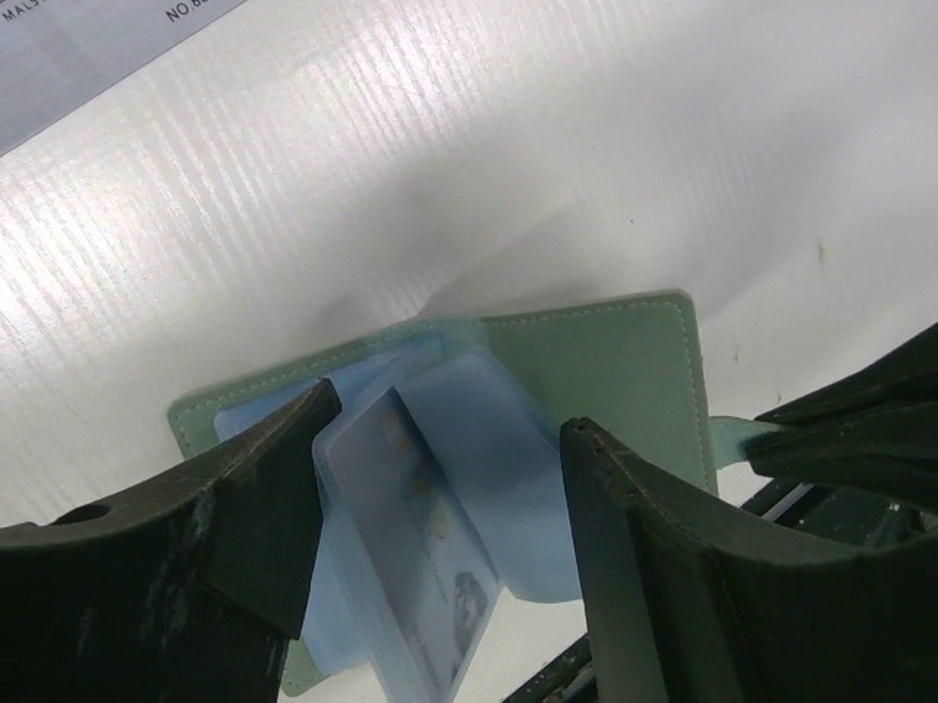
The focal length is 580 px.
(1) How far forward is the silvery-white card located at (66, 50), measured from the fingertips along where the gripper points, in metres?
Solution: Along where the gripper points, the separation between its tips and the silvery-white card located at (66, 50) is 0.063 m.
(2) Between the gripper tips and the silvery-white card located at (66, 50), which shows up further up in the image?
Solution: The silvery-white card located at (66, 50) is further up in the image.
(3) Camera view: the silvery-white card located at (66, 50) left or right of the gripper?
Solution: To line up with the silvery-white card located at (66, 50), the gripper must shift left.
